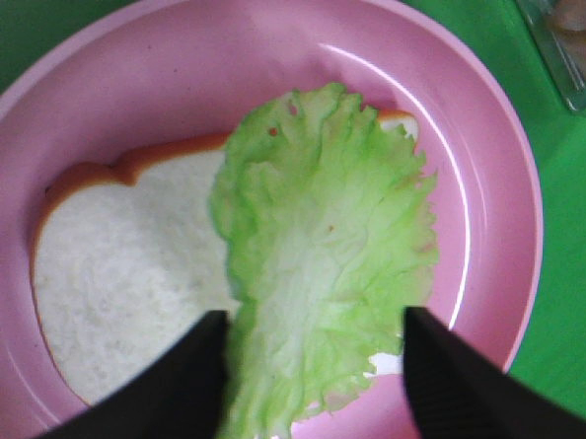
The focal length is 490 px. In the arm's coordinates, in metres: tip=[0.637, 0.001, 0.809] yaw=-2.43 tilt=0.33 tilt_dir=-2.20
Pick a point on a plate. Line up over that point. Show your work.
Plate: at (161, 71)
Where the gripper would land: (255, 253)
Error right in the picture ≈ -0.029 m
Error up in the picture ≈ 0.063 m
Picture right, in the arm's axes = (cos(yaw), sin(yaw)) = (cos(-2.43), sin(-2.43)) = (-0.757, -0.653)
Picture up, in the arm's axes = (-sin(yaw), cos(yaw)) = (0.653, -0.757)
Move = error right × picture right + error up × picture up = -0.029 × (-0.757, -0.653) + 0.063 × (0.653, -0.757) = (0.063, -0.029) m
New position = tip + move = (0.637, 0.001) + (0.063, -0.029) = (0.700, -0.028) m
Length of the move = √(0.063² + (-0.029)²) = 0.069 m
Lined up before the move (within 0.02 m)? 0.069 ≥ 0.02, so no
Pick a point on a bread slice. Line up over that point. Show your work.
Bread slice: at (128, 261)
Where the gripper would land: (255, 253)
Error right in the picture ≈ -0.042 m
Error up in the picture ≈ 0.008 m
Picture right, in the arm's axes = (cos(yaw), sin(yaw)) = (cos(-2.43), sin(-2.43)) = (-0.757, -0.653)
Picture up, in the arm's axes = (-sin(yaw), cos(yaw)) = (0.653, -0.757)
Move = error right × picture right + error up × picture up = -0.042 × (-0.757, -0.653) + 0.008 × (0.653, -0.757) = (0.037, 0.021) m
New position = tip + move = (0.637, 0.001) + (0.037, 0.021) = (0.674, 0.022) m
Length of the move = √(0.037² + 0.021²) = 0.043 m
Lined up before the move (within 0.02 m)? 0.043 ≥ 0.02, so no
